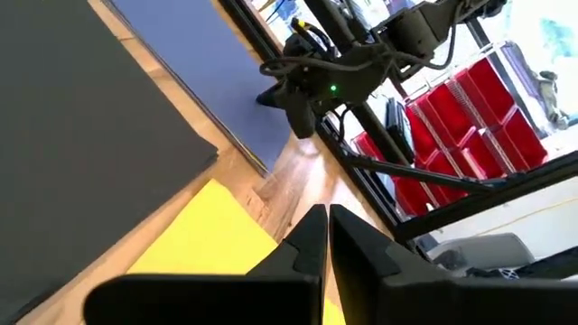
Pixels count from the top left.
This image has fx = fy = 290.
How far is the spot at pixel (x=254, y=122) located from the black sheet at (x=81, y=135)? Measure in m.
0.256 meters
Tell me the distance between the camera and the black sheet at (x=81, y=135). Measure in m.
0.237 meters
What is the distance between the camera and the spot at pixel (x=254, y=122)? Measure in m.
0.462 meters
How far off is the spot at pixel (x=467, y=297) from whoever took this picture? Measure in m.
0.035 meters
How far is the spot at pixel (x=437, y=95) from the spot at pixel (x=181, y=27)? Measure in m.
2.511 meters
